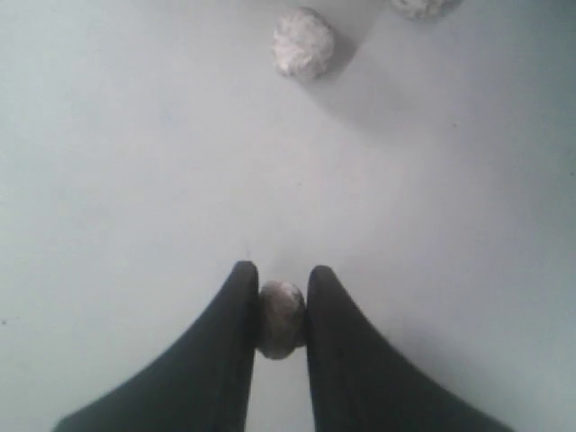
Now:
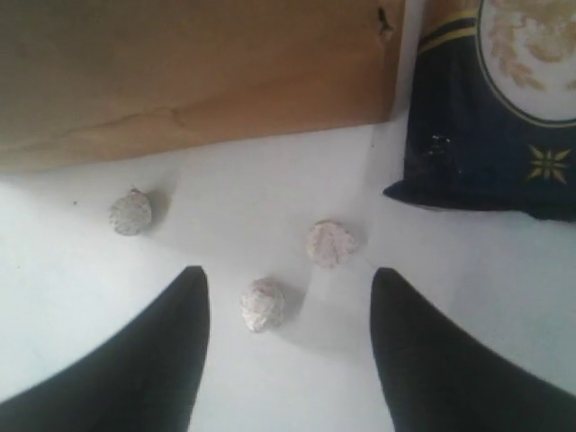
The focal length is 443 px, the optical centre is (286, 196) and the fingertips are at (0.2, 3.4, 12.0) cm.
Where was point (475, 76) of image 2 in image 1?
out of view
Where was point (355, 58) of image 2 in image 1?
out of view
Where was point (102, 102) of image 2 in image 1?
out of view
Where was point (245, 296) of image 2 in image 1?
[288, 18]
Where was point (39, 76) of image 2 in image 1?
out of view
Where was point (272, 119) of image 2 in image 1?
out of view
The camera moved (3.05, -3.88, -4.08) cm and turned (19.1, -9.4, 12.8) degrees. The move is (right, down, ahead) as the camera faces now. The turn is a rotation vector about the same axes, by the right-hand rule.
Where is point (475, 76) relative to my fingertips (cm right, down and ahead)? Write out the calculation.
Match in image 1: out of view, so can't triangulate
Estimated depth ≈ 15.6 cm
Right of the camera = (x − centre x) × depth ÷ focal length = (475 − 286) × 15.6 ÷ 443 = 6.7 cm
Down from the camera = (y − centre y) × depth ÷ focal length = (76 − 196) × 15.6 ÷ 443 = -4.2 cm
Offset = (right, down, depth) − fingertips = (6.7, -4.2, 15.6) − (0.2, 3.4, 12.0) = (6.5, -7.6, 3.6) cm
Is that point where the fingertips would close? no
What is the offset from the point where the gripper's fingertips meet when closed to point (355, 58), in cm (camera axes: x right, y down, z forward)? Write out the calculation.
Match in image 1: out of view, so can't triangulate
Estimated depth ≈ 12.8 cm
Right of the camera = (x − centre x) × depth ÷ focal length = (355 − 286) × 12.8 ÷ 443 = 2.0 cm
Down from the camera = (y − centre y) × depth ÷ focal length = (58 − 196) × 12.8 ÷ 443 = -4.0 cm
Offset = (right, down, depth) − fingertips = (2.0, -4.0, 12.8) − (0.2, 3.4, 12.0) = (1.8, -7.4, 0.8) cm
Is that point where the fingertips would close? no
